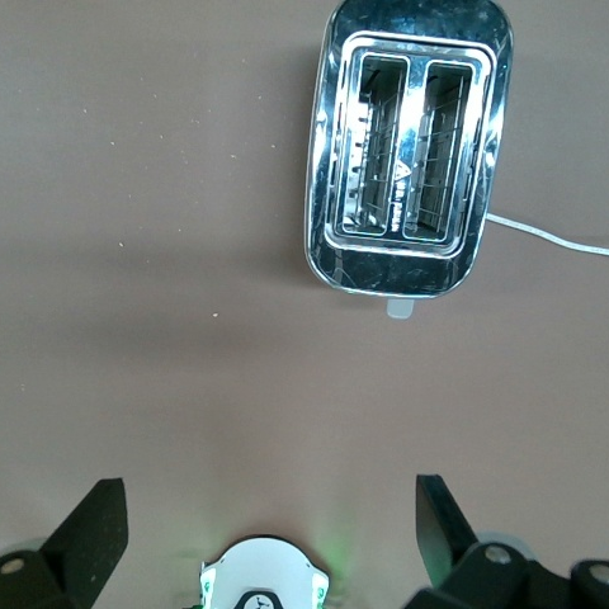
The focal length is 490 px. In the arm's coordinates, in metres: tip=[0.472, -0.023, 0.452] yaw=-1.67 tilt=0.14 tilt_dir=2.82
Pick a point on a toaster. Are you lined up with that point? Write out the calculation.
Toaster: at (409, 146)
Going straight down, the gripper lands at: (302, 262)
Gap right in the picture: about 0.093 m
Gap up in the picture: about 0.124 m
Picture right, in the arm's axes = (cos(yaw), sin(yaw)) = (cos(-1.67), sin(-1.67)) = (-0.099, -0.995)
Picture up, in the arm's axes = (-sin(yaw), cos(yaw)) = (0.995, -0.099)
Move = gap right * picture right + gap up * picture up = 0.093 * (-0.099, -0.995) + 0.124 * (0.995, -0.099) = (0.114, -0.105) m
Target = tip + move = (0.472, -0.023) + (0.114, -0.105) = (0.586, -0.128) m
Distance to move = sqrt(0.114^2 + (-0.105)^2) = 0.155 m
Lined up (within 0.02 m)? 0.155 >= 0.02, so no
